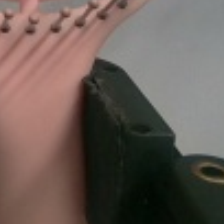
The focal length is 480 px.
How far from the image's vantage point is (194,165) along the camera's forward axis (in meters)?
0.079

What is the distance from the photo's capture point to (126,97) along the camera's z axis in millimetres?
88

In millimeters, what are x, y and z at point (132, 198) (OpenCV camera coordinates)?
(3, 13, 80)

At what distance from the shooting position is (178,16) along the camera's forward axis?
0.895 feet

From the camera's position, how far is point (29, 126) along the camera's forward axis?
0.289ft

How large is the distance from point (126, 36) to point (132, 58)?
1.6cm

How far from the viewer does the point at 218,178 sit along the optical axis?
0.077 metres

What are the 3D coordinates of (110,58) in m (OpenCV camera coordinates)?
(-0.001, -0.027, 0.243)

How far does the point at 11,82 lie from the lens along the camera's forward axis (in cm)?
8.6

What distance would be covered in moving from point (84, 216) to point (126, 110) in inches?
0.94

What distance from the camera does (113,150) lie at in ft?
0.262

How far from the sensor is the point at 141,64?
0.801 ft

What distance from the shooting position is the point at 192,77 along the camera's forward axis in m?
0.246

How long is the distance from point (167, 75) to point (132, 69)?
0.055ft

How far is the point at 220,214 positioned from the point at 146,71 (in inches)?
6.97

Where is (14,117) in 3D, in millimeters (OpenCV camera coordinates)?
(-18, 1, 87)

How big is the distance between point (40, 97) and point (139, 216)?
0.026 metres
